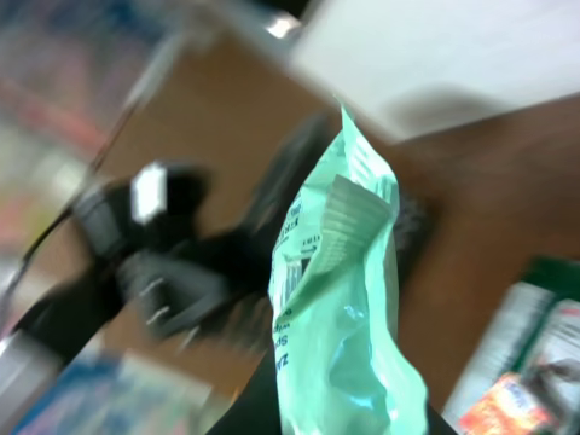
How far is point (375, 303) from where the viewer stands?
6.7 cm

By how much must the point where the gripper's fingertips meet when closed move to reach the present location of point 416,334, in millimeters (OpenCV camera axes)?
(179, 138, 470)

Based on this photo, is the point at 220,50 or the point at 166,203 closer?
the point at 166,203

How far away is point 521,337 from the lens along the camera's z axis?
1.283 ft

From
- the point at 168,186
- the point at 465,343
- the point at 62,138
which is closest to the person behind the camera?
the point at 168,186

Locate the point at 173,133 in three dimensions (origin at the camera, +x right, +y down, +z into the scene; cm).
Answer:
(-27.1, -19.7, 94.6)

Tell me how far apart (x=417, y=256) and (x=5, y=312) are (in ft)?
2.95

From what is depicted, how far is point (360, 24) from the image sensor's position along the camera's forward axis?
2.215 feet

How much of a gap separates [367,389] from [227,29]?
3.382 ft

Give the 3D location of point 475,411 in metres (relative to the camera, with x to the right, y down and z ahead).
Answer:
(0.178, 0.186, 0.360)

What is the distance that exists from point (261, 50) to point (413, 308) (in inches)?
28.43

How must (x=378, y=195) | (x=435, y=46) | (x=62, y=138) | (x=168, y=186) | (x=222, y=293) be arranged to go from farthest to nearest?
1. (x=62, y=138)
2. (x=435, y=46)
3. (x=168, y=186)
4. (x=222, y=293)
5. (x=378, y=195)

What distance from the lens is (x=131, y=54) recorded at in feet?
3.04

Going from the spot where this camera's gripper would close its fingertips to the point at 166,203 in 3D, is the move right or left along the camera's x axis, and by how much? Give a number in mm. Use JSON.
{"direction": "left", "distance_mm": 102}

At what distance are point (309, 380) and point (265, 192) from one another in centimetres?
81.6

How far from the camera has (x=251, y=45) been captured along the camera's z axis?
97.1 cm

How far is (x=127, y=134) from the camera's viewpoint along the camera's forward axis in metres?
0.93

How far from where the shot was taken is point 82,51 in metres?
0.91

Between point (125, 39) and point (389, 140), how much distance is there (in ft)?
2.26

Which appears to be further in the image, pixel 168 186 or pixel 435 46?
pixel 435 46

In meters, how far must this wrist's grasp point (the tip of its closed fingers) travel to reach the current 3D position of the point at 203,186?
0.26

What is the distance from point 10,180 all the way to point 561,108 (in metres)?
1.08

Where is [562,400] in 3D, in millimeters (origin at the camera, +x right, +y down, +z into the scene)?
(239, 161, 322)

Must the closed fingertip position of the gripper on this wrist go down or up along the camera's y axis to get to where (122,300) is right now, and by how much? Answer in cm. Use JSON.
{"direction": "down", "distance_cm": 4.4}

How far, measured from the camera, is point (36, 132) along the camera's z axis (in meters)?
0.92

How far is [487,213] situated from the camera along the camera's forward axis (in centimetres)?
55.7

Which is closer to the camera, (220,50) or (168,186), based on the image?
(168,186)
